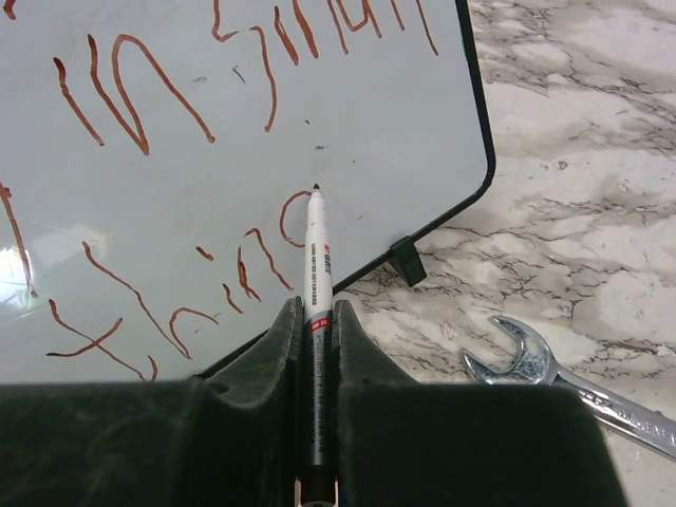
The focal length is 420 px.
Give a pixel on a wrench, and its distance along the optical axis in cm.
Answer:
(539, 372), 23.5 cm

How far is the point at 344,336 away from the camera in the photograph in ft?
0.35

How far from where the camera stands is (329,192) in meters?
0.20

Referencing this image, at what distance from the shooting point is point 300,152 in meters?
0.19

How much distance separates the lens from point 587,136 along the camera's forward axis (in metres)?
0.29

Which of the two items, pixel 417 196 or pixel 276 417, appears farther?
pixel 417 196

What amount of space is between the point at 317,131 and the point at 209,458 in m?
0.16

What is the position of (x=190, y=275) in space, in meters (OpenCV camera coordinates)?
(-0.072, 0.009, 0.199)

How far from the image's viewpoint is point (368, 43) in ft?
0.59

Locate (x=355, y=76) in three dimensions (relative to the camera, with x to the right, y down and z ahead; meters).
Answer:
(0.006, -0.080, 0.183)

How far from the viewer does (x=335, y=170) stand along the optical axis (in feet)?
0.66

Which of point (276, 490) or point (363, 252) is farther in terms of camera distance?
point (363, 252)

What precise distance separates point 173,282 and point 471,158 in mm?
169

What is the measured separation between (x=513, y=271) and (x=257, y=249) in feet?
0.54

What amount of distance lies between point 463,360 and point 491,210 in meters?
0.10

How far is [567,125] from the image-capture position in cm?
30.0

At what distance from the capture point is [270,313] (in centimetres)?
22.7
